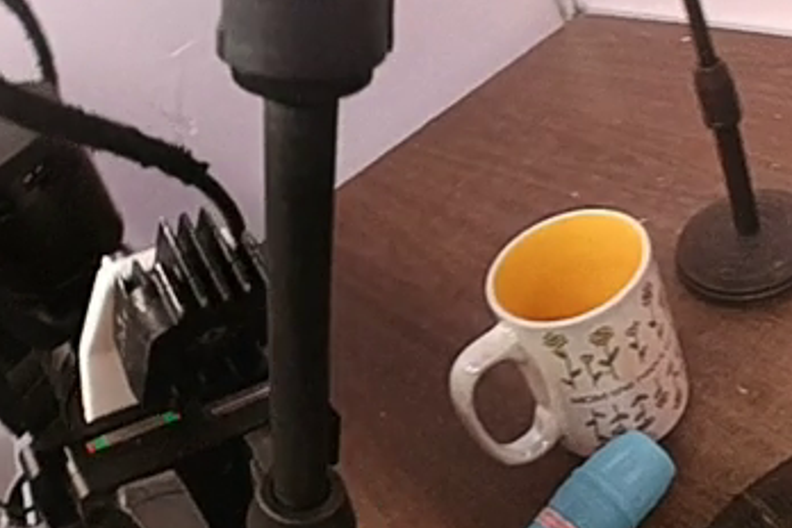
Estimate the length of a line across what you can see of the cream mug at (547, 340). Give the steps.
Real span ≈ 11.3 cm
Edges: (453, 363), (668, 312)
Apparent span = sqrt((668 - 453)^2 + (363 - 312)^2) = 221 px
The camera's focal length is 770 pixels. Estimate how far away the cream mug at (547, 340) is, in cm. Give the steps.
Depth = focal length * real span / apparent span = 770 * 11.3 / 221 = 39.4 cm
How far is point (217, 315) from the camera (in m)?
0.165
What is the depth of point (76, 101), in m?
0.747
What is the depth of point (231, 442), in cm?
21.0
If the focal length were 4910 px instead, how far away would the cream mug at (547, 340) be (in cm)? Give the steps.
Depth = focal length * real span / apparent span = 4910 * 11.3 / 221 = 251.1 cm
